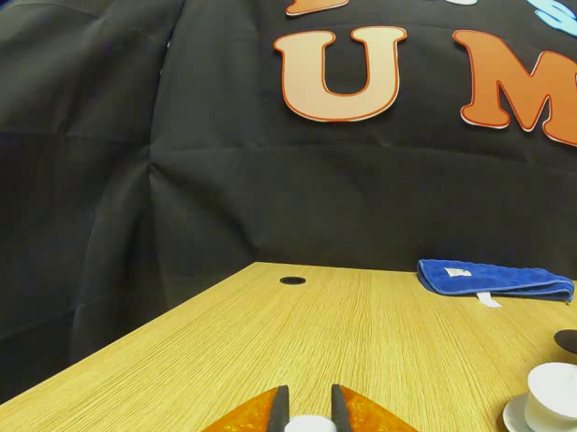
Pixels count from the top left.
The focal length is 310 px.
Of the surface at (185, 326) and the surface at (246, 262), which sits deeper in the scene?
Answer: the surface at (246, 262)
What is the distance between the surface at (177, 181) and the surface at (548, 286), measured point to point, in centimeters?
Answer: 97.1 cm
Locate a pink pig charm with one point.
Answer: There isn't a pink pig charm in this view.
